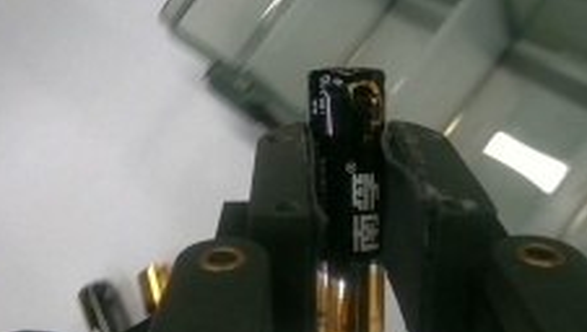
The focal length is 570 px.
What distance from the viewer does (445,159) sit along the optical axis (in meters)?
0.09

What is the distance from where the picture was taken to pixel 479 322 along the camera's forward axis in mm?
77

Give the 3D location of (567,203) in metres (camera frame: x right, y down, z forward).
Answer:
(0.068, 0.009, 0.138)

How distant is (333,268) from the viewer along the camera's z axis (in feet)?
0.31

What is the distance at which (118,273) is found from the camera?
227 millimetres

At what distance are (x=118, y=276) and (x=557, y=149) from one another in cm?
16.8

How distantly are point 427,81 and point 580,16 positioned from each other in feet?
0.14

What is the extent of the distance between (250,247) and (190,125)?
0.17 m

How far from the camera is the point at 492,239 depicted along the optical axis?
0.07 metres

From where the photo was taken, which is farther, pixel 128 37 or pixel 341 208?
pixel 128 37

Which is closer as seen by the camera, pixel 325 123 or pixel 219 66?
pixel 325 123

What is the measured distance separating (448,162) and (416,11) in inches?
5.24

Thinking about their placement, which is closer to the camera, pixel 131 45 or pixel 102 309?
pixel 102 309

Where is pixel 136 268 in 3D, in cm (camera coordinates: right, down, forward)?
(-6.2, 4.1, 22.4)

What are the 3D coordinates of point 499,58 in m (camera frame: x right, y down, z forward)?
(0.068, -0.035, 0.184)

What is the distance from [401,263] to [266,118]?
0.12 meters

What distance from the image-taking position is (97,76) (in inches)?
10.76

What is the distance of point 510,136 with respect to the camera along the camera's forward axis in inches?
6.90

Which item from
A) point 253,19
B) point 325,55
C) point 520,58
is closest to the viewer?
point 520,58

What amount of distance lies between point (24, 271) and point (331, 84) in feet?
0.70

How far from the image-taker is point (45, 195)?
0.26 m

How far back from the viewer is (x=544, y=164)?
168 millimetres

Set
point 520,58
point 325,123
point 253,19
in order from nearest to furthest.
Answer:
point 325,123 < point 520,58 < point 253,19
